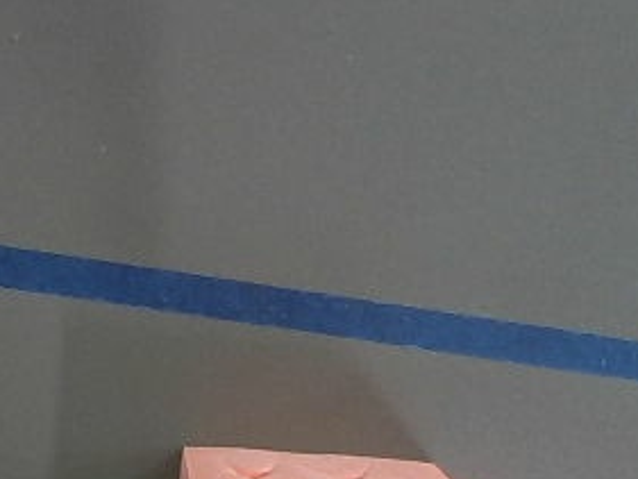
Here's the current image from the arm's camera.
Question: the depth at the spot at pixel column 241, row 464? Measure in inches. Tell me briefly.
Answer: Looks like 9 inches.

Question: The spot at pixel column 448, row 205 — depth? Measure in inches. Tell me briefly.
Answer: I'd estimate 10 inches.

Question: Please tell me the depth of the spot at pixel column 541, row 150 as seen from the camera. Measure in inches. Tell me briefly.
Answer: That's 10 inches.

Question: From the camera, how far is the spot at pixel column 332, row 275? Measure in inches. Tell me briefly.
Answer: Its depth is about 10 inches.

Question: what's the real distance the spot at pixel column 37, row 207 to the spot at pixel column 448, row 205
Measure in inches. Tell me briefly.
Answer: I'd say 4 inches.

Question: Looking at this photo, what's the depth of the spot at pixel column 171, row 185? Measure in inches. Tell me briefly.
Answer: Close to 10 inches.

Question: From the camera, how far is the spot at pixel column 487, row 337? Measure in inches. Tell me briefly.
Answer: Approximately 10 inches.

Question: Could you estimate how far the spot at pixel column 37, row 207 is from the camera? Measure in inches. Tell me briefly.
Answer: Roughly 9 inches from the viewpoint.

